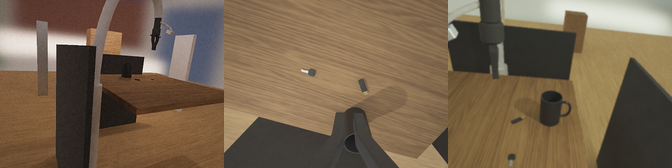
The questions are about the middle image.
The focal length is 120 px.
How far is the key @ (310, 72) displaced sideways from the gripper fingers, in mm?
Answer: I'd say 101 mm to the left.
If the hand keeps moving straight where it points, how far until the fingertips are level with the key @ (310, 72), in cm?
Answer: That'd be 22 cm.
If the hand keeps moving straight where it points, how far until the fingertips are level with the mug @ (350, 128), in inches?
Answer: 5 in ahead.
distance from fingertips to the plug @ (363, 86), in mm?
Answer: That's about 232 mm.
